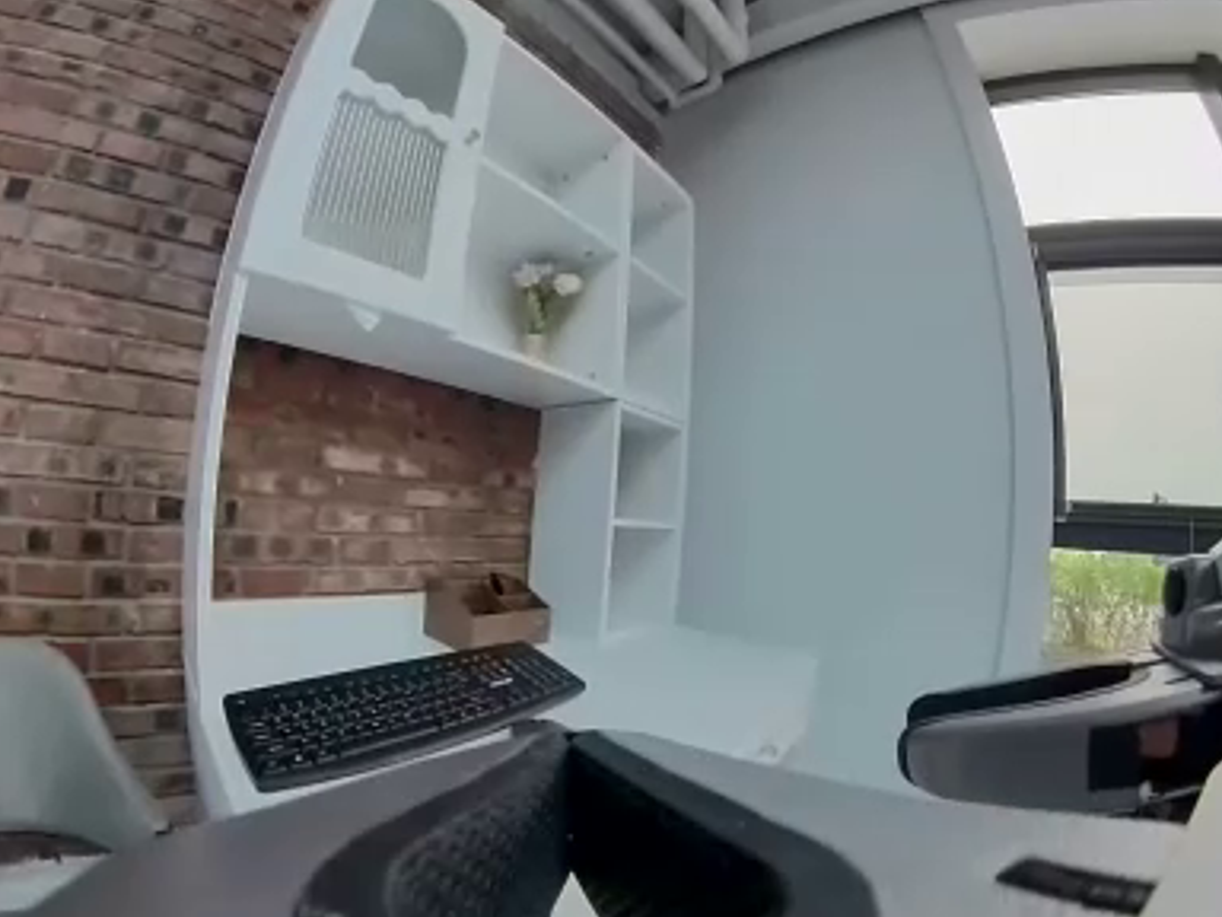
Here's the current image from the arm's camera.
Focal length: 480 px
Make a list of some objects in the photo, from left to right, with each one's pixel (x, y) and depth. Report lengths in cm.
- black keyboard: [323, 727]; 42.5 cm
- brown box: [491, 609]; 91.6 cm

